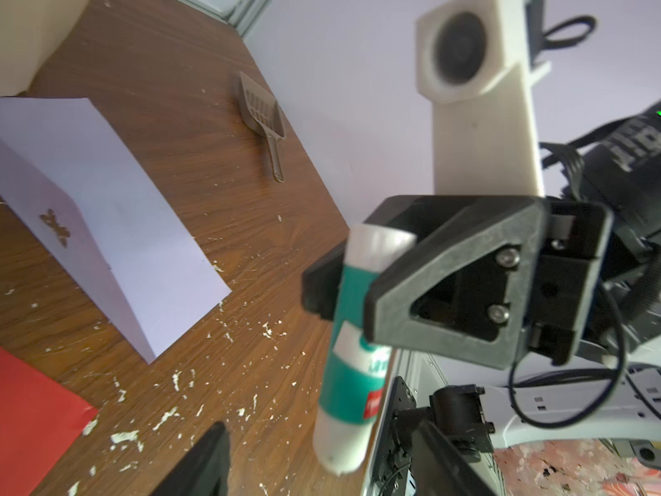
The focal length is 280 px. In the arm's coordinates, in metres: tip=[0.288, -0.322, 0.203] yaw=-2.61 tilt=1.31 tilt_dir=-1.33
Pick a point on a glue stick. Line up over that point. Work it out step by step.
Glue stick: at (353, 368)
Going straight down, the gripper lands at: (122, 477)
Gap right in the image ≈ -0.002 m
Gap up in the image ≈ 0.014 m
Image right, in the arm's axes = (cos(yaw), sin(yaw)) = (cos(-2.61), sin(-2.61)) = (-0.862, -0.507)
Image up, in the arm's axes = (-sin(yaw), cos(yaw)) = (0.507, -0.862)
Move = gap right * image right + gap up * image up = -0.002 * (-0.862, -0.507) + 0.014 * (0.507, -0.862) = (0.009, -0.011) m
Goal = tip + move = (0.288, -0.322) + (0.009, -0.011) = (0.297, -0.333) m
Length of the move = sqrt(0.009^2 + (-0.011)^2) = 0.014 m
Already lined up (within 0.02 m)? 0.014 < 0.02, so yes
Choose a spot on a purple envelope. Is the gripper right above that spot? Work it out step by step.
Purple envelope: at (94, 215)
Going straight down, the gripper lands at: (122, 477)
Gap right in the image ≈ -0.096 m
Gap up in the image ≈ 0.163 m
Image right, in the arm's axes = (cos(yaw), sin(yaw)) = (cos(-2.61), sin(-2.61)) = (-0.862, -0.507)
Image up, in the arm's axes = (-sin(yaw), cos(yaw)) = (0.507, -0.862)
Move = gap right * image right + gap up * image up = -0.096 * (-0.862, -0.507) + 0.163 * (0.507, -0.862) = (0.165, -0.092) m
Goal = tip + move = (0.288, -0.322) + (0.165, -0.092) = (0.453, -0.414) m
Length of the move = sqrt(0.165^2 + (-0.092)^2) = 0.189 m
Lined up (within 0.02 m)? 0.189 >= 0.02, so no
